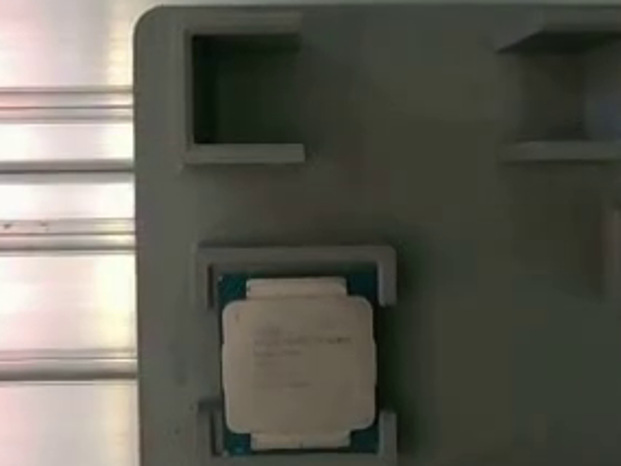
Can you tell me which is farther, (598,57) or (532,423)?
(532,423)

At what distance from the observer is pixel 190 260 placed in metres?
0.256

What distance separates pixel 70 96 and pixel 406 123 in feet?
0.333

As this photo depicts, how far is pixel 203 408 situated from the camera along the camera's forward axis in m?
0.251

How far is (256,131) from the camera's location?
10.02 inches

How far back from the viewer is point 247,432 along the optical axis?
0.810 feet

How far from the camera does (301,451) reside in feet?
0.828

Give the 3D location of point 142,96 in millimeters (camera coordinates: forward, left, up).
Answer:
(252, 50, 40)

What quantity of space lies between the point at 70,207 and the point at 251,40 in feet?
0.257

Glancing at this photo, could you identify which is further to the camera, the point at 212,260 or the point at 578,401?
the point at 578,401

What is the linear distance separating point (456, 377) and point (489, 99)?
0.084 meters

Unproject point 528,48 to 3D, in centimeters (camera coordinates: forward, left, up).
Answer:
(25.2, -6.3, 5.4)

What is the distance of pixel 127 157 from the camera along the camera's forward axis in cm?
25.9

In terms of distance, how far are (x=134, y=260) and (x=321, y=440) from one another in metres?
0.077

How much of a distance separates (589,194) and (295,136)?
0.091 metres

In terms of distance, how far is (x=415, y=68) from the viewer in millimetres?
257

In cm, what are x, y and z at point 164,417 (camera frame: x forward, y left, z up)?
(25.8, 4.4, -5.5)

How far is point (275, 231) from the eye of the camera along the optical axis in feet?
0.843

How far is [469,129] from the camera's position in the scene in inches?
10.21

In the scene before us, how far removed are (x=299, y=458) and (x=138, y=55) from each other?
0.126m
